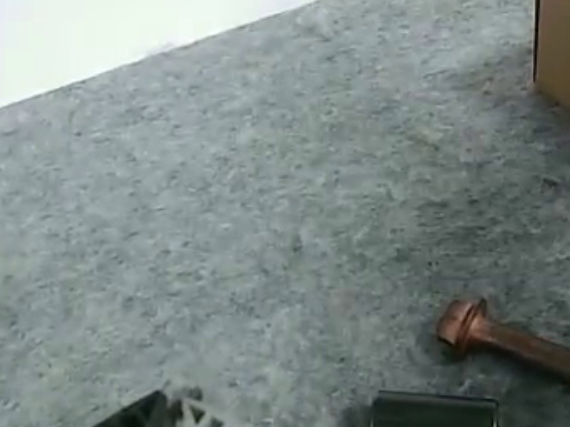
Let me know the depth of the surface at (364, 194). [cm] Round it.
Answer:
The depth is 31cm.
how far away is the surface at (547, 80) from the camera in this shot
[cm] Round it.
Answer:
Somewhere near 33cm.
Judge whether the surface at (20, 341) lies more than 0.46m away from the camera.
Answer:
No.
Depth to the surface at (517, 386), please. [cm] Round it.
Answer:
23cm from the camera.
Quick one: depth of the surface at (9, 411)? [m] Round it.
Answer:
0.25m, roughly.
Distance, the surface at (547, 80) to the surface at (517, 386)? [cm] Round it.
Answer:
Close to 16cm.
